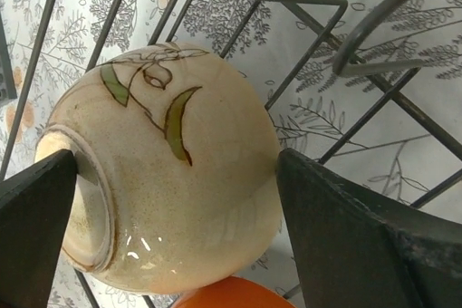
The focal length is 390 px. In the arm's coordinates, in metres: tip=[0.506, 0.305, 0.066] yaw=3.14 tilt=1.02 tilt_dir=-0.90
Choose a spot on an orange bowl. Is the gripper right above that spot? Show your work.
Orange bowl: at (235, 301)
Where the gripper would land: (176, 158)
Offset right in the image ≈ 0.010 m
Offset up in the image ≈ -0.066 m
Image right, in the arm's axes = (cos(yaw), sin(yaw)) = (cos(3.14), sin(3.14)) = (-1.000, 0.002)
Image up, in the arm's axes = (-sin(yaw), cos(yaw)) = (-0.002, -1.000)
Move = offset right × image right + offset up × image up = 0.010 × (-1.000, 0.002) + (-0.066) × (-0.002, -1.000) = (-0.010, 0.066) m
New position = tip + move = (0.506, 0.305) + (-0.010, 0.066) = (0.496, 0.371) m
Distance to move = √((-0.010)² + 0.066²) = 0.067 m
Lined up (within 0.02 m)? 0.067 ≥ 0.02, so no
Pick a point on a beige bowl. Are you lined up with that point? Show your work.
Beige bowl: at (162, 124)
Where the gripper would land: (176, 158)
Offset right in the image ≈ 0.005 m (measured in the arm's xy plane; from this camera angle, the point appears left of the landing spot)
Offset up in the image ≈ 0.015 m
Image right, in the arm's axes = (cos(yaw), sin(yaw)) = (cos(3.14), sin(3.14)) = (-1.000, 0.002)
Image up, in the arm's axes = (-sin(yaw), cos(yaw)) = (-0.002, -1.000)
Move = offset right × image right + offset up × image up = 0.005 × (-1.000, 0.002) + 0.015 × (-0.002, -1.000) = (-0.005, -0.015) m
New position = tip + move = (0.506, 0.305) + (-0.005, -0.015) = (0.501, 0.290) m
Distance to move = √((-0.005)² + (-0.015)²) = 0.016 m
Lined up (within 0.02 m)? 0.016 < 0.02, so yes
